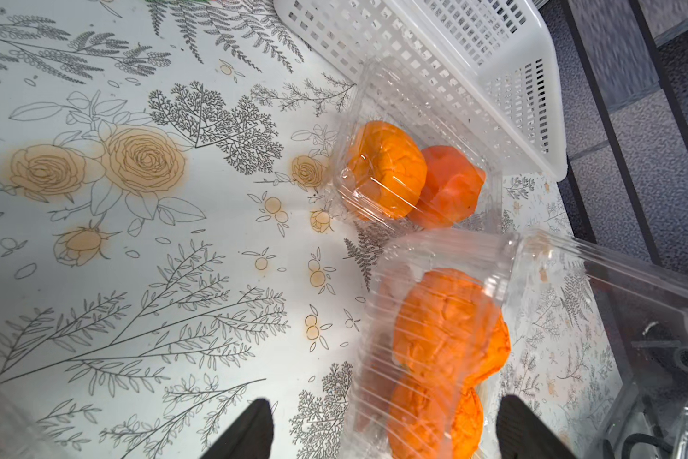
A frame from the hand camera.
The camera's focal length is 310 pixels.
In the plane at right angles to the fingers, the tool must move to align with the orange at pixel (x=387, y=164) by 0.5 centimetres to the right and 2.6 centimetres up.
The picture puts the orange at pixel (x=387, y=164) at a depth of 23.0 centimetres.
